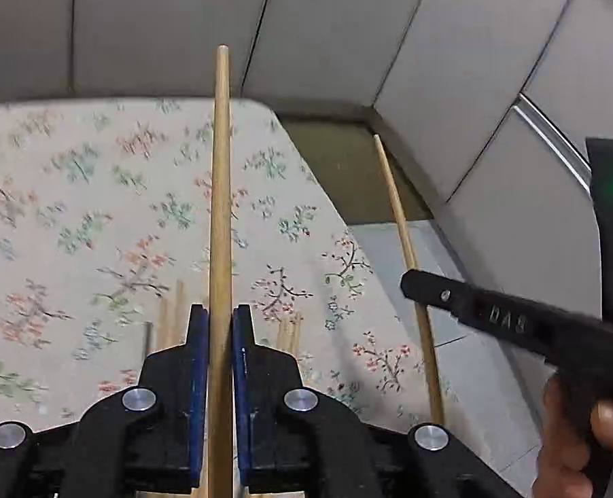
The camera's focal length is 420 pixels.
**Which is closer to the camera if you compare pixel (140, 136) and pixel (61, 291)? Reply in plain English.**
Pixel (61, 291) is in front.

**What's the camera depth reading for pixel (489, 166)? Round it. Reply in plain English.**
84 cm or so.

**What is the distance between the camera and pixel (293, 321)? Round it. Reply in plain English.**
Somewhere near 34 cm.

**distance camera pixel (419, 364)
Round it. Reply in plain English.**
Approximately 36 cm.

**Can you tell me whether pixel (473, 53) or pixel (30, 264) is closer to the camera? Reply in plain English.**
Pixel (30, 264), by the look of it.

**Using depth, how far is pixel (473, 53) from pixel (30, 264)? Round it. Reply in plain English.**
It's about 92 cm.

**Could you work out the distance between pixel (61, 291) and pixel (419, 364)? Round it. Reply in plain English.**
Around 31 cm, point to point.

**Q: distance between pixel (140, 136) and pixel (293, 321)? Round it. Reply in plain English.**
24 cm

